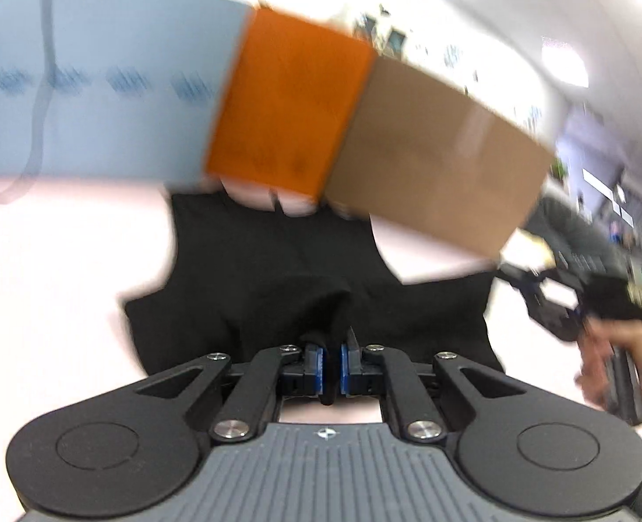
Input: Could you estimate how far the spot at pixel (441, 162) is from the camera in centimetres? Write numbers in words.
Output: Fifty-two centimetres
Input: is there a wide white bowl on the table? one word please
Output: no
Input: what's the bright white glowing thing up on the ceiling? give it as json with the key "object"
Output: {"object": "ceiling light"}
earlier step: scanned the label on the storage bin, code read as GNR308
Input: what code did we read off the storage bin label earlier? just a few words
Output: it was GNR308
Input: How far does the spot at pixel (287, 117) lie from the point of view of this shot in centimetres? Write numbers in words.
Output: Forty-six centimetres
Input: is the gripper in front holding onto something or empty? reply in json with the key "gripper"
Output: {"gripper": "holding something"}
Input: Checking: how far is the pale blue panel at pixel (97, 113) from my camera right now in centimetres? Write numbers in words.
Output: Thirty-one centimetres
